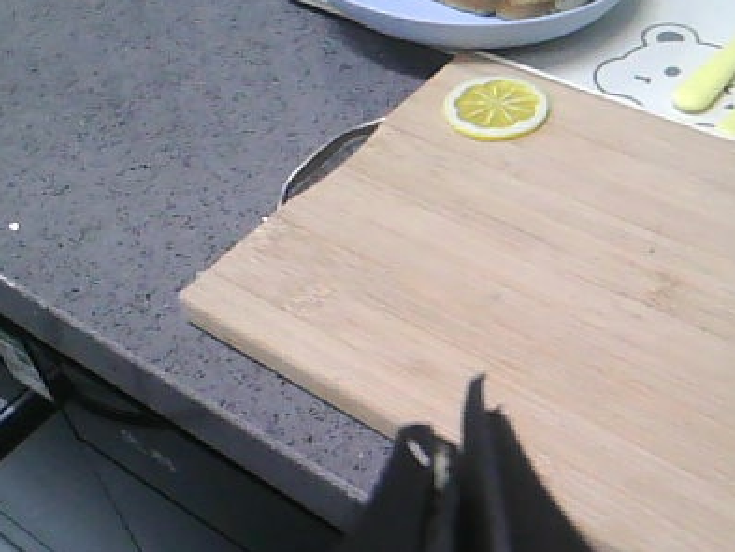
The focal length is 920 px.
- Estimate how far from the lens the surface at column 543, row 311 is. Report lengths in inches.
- 15.7 in
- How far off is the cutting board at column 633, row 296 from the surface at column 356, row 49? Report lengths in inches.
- 10.9 in
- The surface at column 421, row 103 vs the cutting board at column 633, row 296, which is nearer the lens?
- the cutting board at column 633, row 296
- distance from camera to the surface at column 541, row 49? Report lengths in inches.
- 22.3 in
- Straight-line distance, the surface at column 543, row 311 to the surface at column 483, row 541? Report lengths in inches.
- 12.6 in
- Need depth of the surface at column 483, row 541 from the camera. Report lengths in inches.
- 3.4 in
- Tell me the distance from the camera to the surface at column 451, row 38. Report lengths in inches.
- 20.9 in
